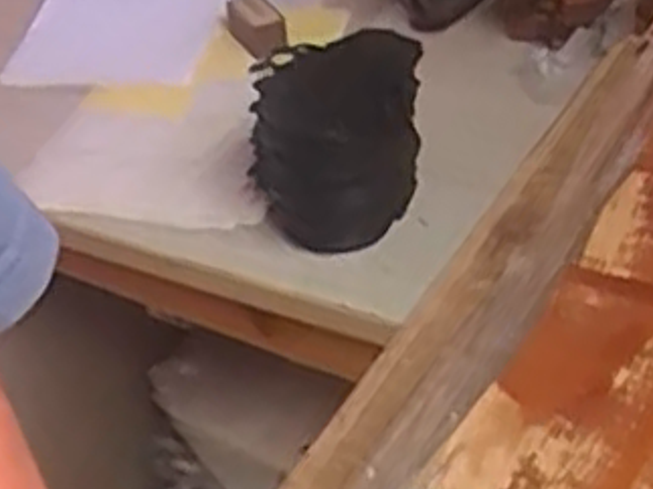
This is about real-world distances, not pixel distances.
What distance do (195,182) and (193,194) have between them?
0.01 m

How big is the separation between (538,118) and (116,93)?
0.39 meters

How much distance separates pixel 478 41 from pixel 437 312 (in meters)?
0.67

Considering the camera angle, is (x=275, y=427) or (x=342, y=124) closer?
(x=342, y=124)

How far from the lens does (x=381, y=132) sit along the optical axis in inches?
32.35

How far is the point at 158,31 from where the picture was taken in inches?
47.24

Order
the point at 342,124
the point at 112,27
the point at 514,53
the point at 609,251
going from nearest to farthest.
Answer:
the point at 609,251 → the point at 342,124 → the point at 514,53 → the point at 112,27

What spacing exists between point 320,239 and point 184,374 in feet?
1.96

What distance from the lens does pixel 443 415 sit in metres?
0.48

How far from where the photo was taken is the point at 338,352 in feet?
3.00

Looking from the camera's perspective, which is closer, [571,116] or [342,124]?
[571,116]

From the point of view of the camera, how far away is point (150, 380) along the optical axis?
1.47 meters

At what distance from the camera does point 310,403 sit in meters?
1.36

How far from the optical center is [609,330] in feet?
1.69

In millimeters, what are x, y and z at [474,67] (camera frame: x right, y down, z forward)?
(140, -168, 1115)

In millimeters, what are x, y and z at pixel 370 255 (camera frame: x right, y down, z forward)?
(34, 8, 896)

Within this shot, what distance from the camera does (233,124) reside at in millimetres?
1008

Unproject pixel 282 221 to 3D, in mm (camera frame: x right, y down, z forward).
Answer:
(-34, -18, 911)

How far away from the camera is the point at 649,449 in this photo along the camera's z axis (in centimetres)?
45.9

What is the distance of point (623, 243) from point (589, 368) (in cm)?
9.5

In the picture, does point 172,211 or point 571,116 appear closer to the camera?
point 571,116

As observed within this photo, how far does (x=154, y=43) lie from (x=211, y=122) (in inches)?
7.83

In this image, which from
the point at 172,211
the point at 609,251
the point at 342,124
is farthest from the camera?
the point at 172,211
